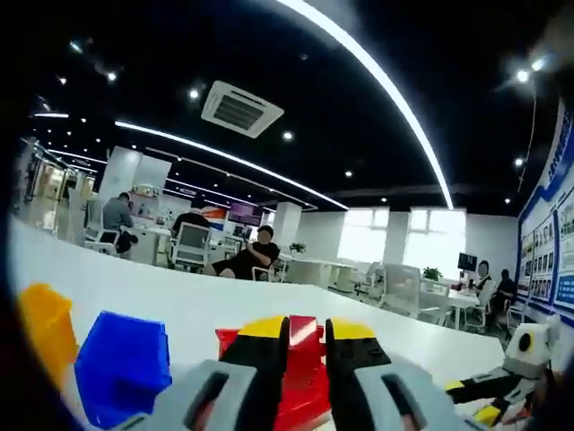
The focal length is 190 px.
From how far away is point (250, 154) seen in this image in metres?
3.60

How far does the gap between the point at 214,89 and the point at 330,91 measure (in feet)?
4.33

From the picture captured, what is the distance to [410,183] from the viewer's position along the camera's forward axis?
3567 millimetres

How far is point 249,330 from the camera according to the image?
8.9cm

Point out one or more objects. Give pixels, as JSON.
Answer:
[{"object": "red block", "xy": [302, 334]}]

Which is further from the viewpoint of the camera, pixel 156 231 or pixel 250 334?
pixel 156 231

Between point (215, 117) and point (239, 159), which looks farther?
point (239, 159)

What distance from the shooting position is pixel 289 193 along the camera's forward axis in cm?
541.0

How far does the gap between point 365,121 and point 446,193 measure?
7.871 ft

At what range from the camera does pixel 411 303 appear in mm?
1272

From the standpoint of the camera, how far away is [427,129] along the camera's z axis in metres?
1.88

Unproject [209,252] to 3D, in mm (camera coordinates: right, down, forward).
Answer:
(-1370, 317, 2598)

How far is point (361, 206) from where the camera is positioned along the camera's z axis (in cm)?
544.3

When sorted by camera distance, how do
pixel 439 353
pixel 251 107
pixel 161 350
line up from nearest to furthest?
pixel 161 350 → pixel 439 353 → pixel 251 107

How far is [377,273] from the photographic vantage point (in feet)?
13.12

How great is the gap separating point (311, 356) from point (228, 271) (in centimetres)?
212.2

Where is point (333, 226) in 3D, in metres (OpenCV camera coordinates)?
(1.018, -0.152, 5.881)

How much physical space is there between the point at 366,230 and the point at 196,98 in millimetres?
5099
